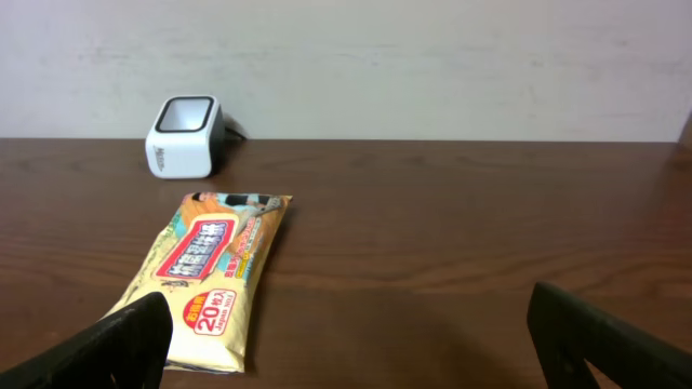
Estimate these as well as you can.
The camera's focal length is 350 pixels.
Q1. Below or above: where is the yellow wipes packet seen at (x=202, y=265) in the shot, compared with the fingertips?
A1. Above

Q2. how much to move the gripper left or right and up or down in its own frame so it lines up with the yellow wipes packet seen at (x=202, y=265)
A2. Left by 0.117 meters, down by 0.103 meters

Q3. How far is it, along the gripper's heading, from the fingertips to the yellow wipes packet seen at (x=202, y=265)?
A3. Roughly 0.166 meters

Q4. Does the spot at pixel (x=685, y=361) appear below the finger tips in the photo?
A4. Yes

